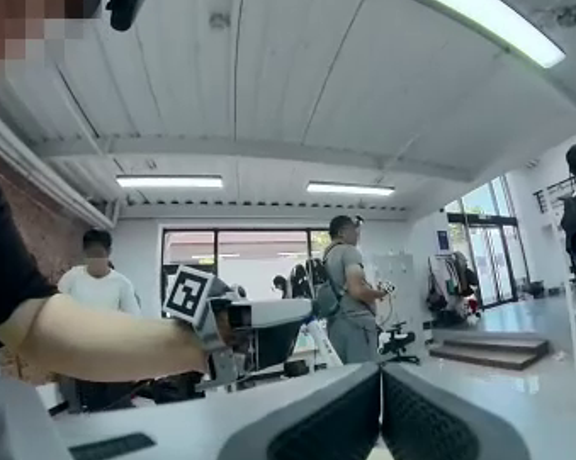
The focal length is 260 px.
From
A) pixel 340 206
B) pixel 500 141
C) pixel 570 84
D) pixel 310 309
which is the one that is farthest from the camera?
pixel 340 206

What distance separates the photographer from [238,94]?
7.202 ft

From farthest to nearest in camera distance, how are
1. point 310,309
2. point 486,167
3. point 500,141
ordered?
point 486,167
point 500,141
point 310,309

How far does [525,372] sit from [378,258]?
2.926 m

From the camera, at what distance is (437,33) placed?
136.8 cm

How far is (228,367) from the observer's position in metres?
0.306

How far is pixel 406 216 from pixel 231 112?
3.908 m

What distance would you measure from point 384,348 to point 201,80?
12.427 ft

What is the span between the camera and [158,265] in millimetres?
4398

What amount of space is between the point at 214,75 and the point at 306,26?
835mm

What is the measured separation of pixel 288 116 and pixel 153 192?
264.2cm

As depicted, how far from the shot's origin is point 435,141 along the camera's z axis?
2643 mm

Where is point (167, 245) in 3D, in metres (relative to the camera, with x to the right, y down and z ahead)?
(-2.111, 0.247, 4.627)

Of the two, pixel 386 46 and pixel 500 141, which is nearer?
pixel 386 46

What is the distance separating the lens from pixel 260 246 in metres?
4.800

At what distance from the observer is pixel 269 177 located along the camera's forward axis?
368.8 cm

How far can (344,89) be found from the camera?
206.1cm

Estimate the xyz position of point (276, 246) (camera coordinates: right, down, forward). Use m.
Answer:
(-0.223, 0.309, 4.842)

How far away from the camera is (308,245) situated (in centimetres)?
491.3

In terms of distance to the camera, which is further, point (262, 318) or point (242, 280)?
point (242, 280)

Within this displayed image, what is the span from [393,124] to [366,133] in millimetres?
316

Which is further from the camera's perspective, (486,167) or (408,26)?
(486,167)

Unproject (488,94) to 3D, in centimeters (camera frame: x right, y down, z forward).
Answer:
(177.2, -135.8, 176.7)
